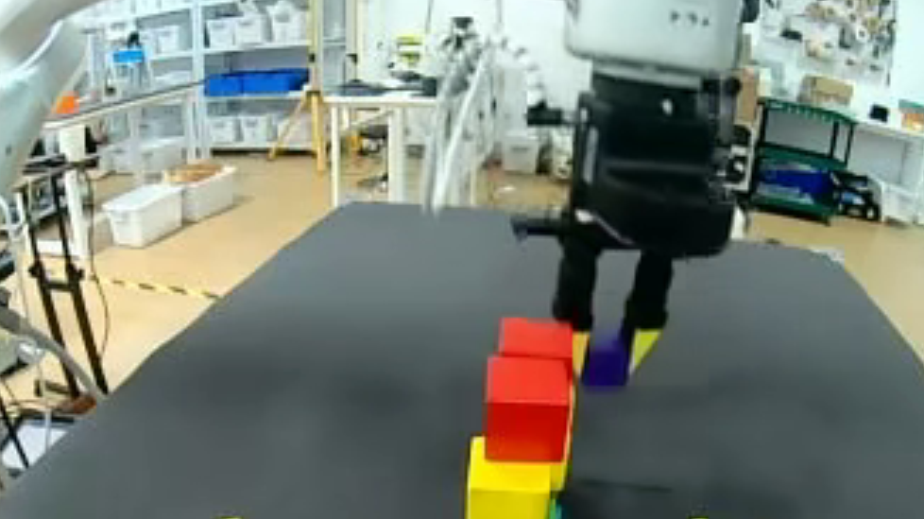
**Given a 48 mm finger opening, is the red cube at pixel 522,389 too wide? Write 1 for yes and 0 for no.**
0

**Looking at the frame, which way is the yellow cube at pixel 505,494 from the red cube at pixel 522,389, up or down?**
Down.

